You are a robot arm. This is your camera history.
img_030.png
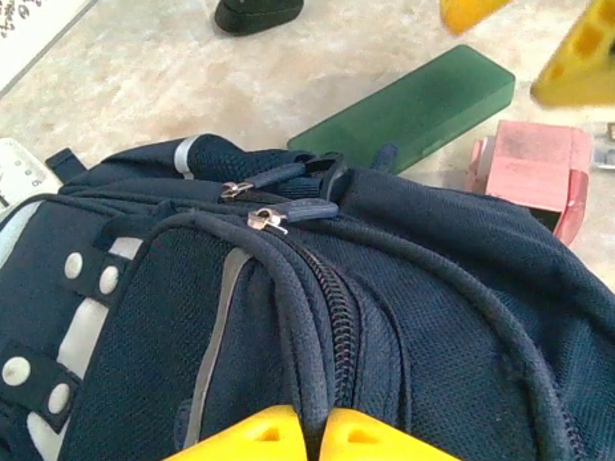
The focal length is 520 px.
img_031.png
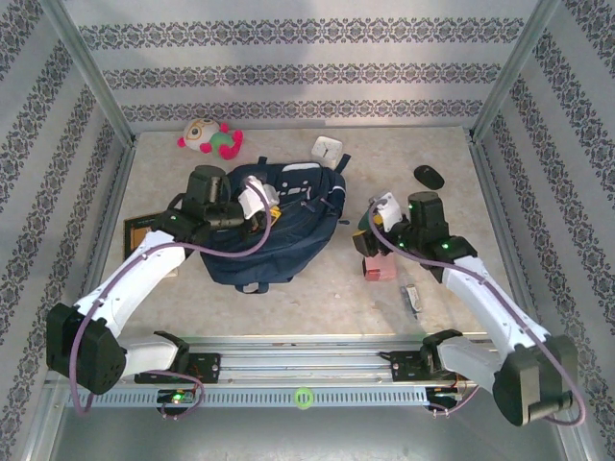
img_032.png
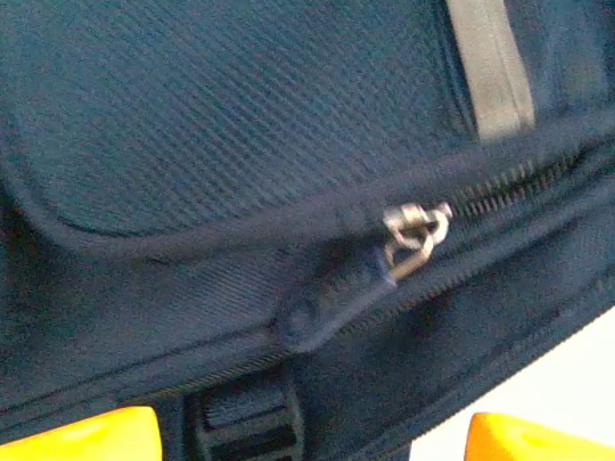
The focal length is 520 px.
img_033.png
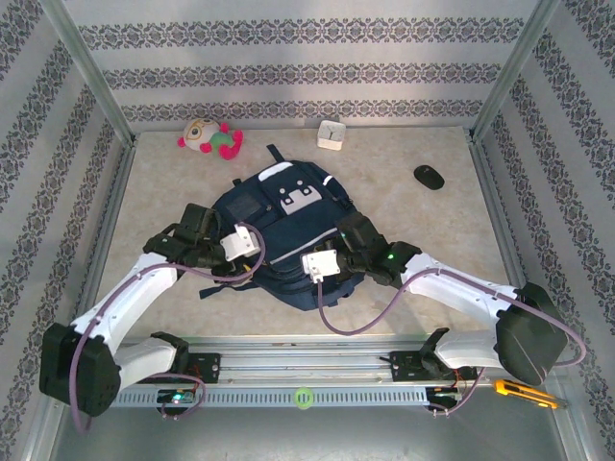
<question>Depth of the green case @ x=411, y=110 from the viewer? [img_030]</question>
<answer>0.44 metres.</answer>
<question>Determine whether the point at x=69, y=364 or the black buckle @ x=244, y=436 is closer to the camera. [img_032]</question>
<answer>The point at x=69, y=364.</answer>
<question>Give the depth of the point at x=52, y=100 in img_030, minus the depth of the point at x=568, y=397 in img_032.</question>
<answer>0.35 metres.</answer>
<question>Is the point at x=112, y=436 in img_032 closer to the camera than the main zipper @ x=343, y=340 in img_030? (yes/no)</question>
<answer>Yes.</answer>
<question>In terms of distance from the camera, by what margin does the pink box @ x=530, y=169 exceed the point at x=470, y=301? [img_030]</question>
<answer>0.21 metres.</answer>
